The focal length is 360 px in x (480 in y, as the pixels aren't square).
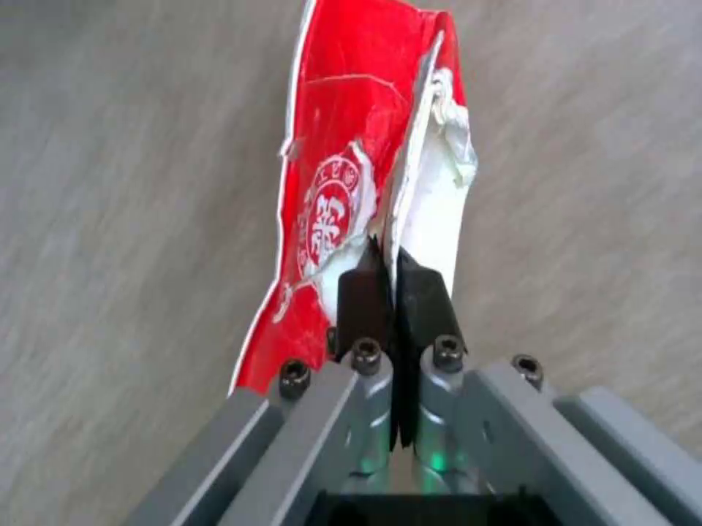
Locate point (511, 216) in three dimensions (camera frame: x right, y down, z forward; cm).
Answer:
(10.5, -2.4, 23.3)

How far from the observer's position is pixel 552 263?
0.745 ft

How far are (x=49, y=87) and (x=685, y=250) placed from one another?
1.402ft

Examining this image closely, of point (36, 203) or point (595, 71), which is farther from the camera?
point (595, 71)

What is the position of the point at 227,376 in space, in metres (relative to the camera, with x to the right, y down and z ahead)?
(-0.069, 0.046, 0.196)

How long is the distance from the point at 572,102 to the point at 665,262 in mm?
103

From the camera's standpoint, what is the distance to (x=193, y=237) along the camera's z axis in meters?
0.213

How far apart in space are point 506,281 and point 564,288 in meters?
0.038

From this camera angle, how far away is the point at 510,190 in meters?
0.238

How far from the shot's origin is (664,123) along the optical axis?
26.1 centimetres

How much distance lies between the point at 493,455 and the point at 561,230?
0.644ft

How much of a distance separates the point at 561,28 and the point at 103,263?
346mm

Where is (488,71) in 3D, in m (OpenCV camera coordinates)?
(0.101, -0.108, 0.261)

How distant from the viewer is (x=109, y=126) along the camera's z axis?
8.91 inches

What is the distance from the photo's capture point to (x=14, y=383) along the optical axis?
18.6 cm

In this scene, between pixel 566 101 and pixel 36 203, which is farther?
pixel 566 101

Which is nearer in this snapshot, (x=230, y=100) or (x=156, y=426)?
(x=156, y=426)

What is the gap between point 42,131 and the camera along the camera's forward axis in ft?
0.728

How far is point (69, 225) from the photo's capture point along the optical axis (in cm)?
20.9

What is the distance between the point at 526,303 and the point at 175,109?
0.798 feet

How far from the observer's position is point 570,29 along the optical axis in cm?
27.7
